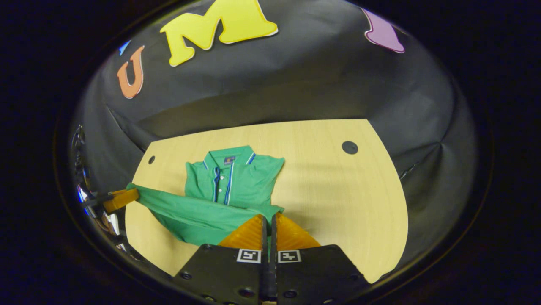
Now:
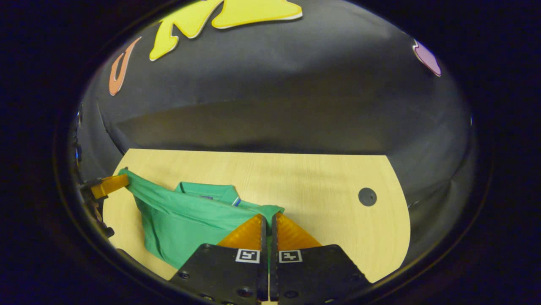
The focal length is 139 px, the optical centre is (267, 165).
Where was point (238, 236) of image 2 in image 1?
[238, 236]
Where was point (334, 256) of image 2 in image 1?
on the gripper
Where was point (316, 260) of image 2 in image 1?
on the gripper
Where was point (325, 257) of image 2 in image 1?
on the gripper
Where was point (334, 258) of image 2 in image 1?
on the gripper
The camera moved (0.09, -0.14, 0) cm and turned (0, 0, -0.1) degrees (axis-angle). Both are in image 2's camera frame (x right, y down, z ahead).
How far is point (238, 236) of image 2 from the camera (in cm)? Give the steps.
Same point in image 1: (238, 236)
Lens distortion: too large to triangulate
Depth by eye ≈ 9.5 cm
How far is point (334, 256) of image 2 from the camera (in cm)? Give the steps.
Same point in image 1: it moves with the camera, so can't triangulate
Depth by eye ≈ 5.8 cm
